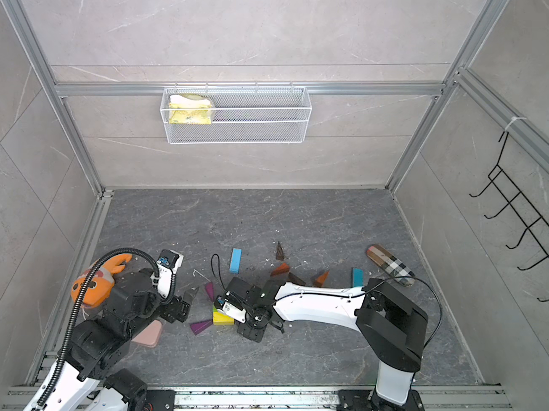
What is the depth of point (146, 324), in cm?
56.7
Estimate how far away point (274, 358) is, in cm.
82.7
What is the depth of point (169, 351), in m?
0.837
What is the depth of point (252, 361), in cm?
82.0
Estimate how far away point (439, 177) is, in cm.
101.2
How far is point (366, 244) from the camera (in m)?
1.062
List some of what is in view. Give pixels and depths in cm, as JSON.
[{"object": "purple wedge", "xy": [197, 327], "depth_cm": 85.8}, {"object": "orange plush fish toy", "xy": [103, 280], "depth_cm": 88.4}, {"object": "pink rounded case", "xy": [150, 337], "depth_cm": 83.9}, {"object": "metal front rail", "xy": [446, 407], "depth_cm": 76.2}, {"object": "dark brown wedge upright", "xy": [280, 255], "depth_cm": 100.4}, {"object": "plaid patterned pouch", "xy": [394, 268], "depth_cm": 96.6}]
